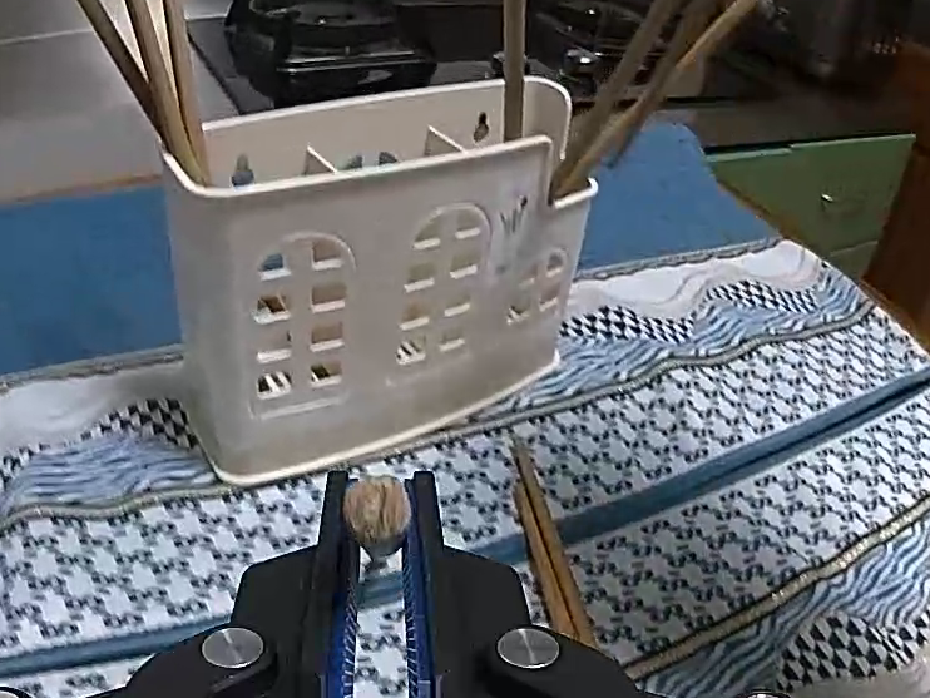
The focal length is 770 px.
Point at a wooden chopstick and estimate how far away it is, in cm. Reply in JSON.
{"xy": [120, 46], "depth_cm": 24.9}
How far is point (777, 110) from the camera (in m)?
0.94
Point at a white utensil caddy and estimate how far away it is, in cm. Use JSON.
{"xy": [371, 262], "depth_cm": 29.1}
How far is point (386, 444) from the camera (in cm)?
35.3
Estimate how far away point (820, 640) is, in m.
0.27
